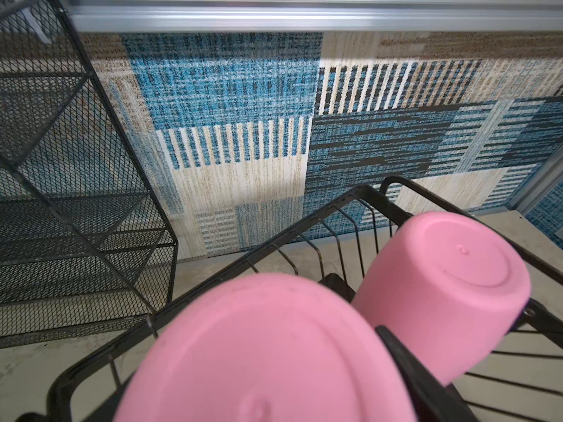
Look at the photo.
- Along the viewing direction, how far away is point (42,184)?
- About 0.311 meters.
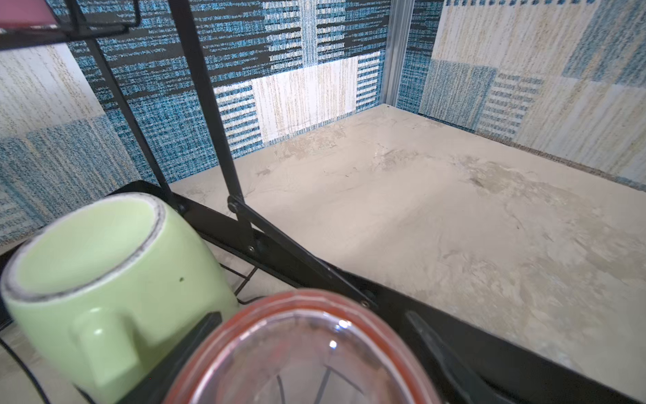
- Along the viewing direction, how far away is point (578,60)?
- About 0.349 meters.
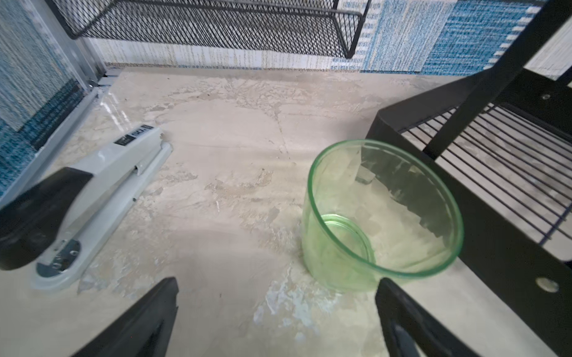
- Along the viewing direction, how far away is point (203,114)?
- About 0.288 meters.
